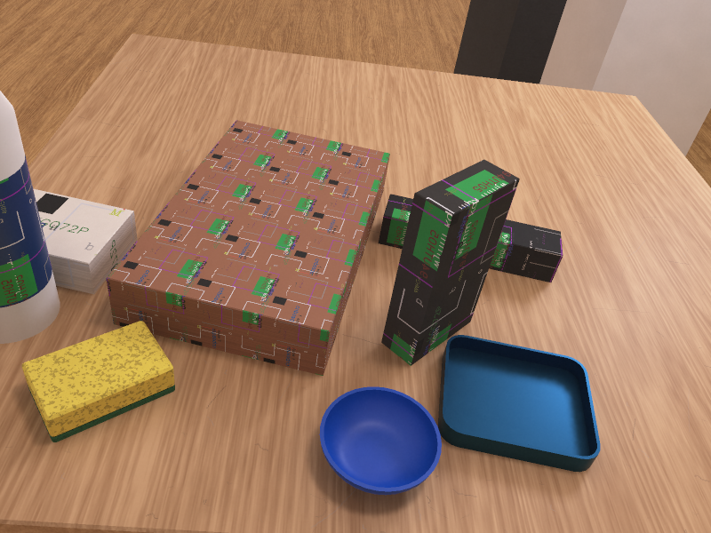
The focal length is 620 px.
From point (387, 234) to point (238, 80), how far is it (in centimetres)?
43.6

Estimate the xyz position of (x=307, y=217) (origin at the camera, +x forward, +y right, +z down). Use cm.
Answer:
(61.2, -4.7, -4.8)

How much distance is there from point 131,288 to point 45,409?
11.6 cm

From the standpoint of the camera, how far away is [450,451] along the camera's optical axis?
48.9cm

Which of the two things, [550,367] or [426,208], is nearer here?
[426,208]

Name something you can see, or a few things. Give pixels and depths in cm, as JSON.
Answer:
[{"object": "box", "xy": [83, 239], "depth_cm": 57.0}, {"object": "tray", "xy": [517, 403], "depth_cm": 53.1}, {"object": "sponge", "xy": [98, 379], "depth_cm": 46.3}]

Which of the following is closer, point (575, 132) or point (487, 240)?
point (487, 240)

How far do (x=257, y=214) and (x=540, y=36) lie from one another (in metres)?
1.398

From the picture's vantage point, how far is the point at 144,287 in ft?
1.669

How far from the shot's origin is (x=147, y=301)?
0.518 metres

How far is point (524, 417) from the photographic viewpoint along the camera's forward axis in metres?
0.521

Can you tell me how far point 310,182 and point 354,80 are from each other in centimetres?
41.7

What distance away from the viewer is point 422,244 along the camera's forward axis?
1.581 feet

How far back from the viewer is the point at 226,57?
102.1cm

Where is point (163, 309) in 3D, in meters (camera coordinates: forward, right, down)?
(0.520, -0.160, 0.036)

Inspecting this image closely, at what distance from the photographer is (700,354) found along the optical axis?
2.015ft

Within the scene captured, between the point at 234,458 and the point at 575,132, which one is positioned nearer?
the point at 234,458

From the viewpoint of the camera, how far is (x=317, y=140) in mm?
733
